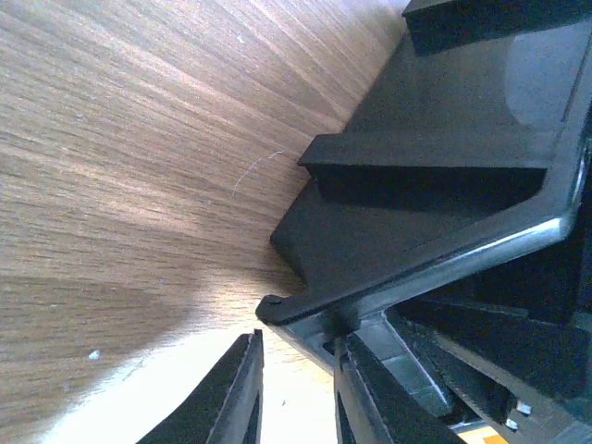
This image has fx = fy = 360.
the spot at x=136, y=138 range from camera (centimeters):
8
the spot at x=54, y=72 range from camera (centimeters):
7
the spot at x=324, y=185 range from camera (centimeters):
12
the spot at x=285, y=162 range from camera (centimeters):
12
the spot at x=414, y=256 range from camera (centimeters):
7
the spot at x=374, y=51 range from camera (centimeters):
15
